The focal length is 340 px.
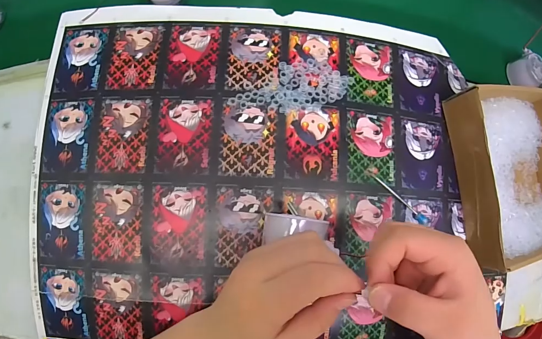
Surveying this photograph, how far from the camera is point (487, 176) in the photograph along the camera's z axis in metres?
0.302

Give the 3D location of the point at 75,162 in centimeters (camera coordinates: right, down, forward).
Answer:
(-21.0, -1.6, 31.9)

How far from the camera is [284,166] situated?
0.344 metres

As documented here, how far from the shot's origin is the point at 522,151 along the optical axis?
365 millimetres

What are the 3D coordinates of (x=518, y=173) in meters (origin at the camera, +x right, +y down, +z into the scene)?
(0.336, -0.009, 0.368)

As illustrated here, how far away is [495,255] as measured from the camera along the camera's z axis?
300 mm

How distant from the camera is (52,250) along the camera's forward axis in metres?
0.301

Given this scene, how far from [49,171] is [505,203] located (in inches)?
20.64

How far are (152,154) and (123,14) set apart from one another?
7.10 inches

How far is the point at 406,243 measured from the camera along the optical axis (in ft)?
0.621

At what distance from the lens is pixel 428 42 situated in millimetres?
374

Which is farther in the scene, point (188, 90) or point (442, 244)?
point (188, 90)

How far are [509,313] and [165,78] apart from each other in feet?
1.716

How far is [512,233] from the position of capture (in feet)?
1.029

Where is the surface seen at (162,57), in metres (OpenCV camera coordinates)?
(-0.118, -0.128, 0.345)

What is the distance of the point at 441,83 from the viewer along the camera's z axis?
376 mm

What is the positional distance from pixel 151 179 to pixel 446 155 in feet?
1.092

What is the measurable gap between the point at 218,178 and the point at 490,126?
315 mm

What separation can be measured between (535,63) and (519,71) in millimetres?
33
